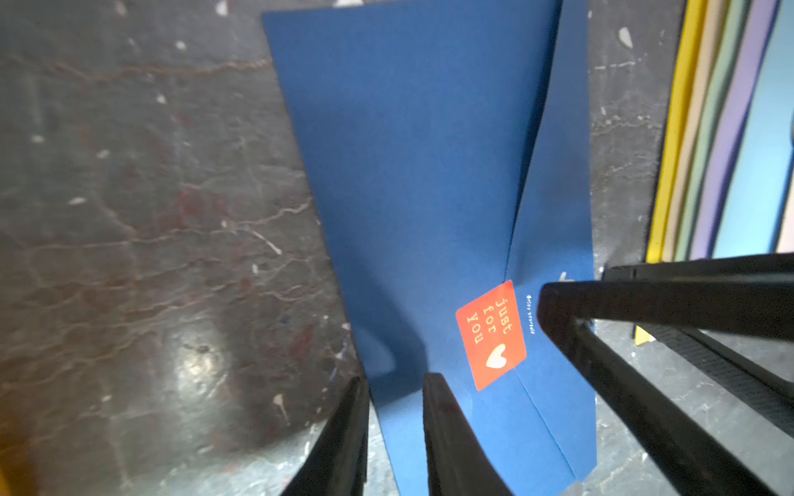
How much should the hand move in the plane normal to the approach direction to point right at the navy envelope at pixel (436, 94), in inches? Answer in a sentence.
Aligning the claw with the navy envelope at pixel (436, 94) in the gripper's own frame takes 0.5 in right and 3.4 in up.
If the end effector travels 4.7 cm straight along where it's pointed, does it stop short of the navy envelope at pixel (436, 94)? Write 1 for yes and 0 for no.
0
